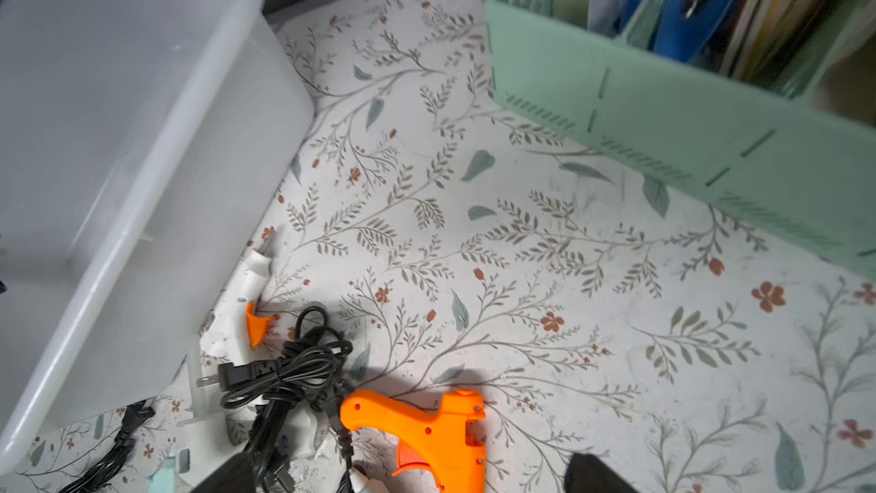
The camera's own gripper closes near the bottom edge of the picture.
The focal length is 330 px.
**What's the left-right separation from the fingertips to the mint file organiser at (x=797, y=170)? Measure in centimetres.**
It's 19.1 cm right.

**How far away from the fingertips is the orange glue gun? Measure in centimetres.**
Distance is 15.5 cm.

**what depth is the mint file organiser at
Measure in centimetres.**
Maybe 16.4 cm.

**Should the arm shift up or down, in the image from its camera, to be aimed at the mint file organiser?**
Up, in the image.

